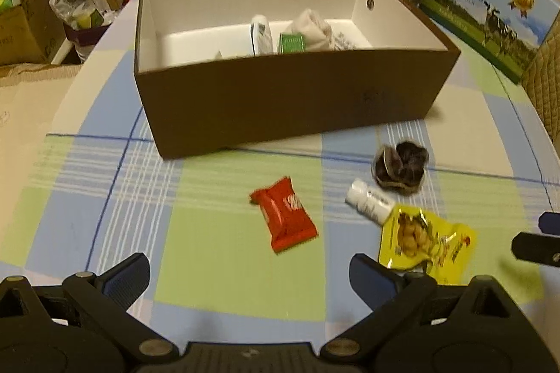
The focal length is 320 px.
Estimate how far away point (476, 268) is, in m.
0.27
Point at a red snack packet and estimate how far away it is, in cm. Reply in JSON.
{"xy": [290, 225], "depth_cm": 27.6}
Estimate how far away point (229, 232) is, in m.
0.29
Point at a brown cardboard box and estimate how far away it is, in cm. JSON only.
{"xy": [202, 104], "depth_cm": 27.5}
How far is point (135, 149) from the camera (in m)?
0.34
